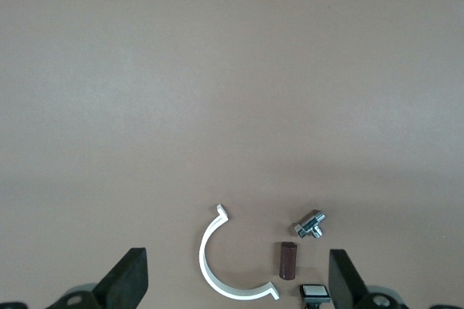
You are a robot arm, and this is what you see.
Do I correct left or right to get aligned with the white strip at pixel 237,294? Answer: left
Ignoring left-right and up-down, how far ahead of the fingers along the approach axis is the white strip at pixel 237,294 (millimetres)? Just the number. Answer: 372
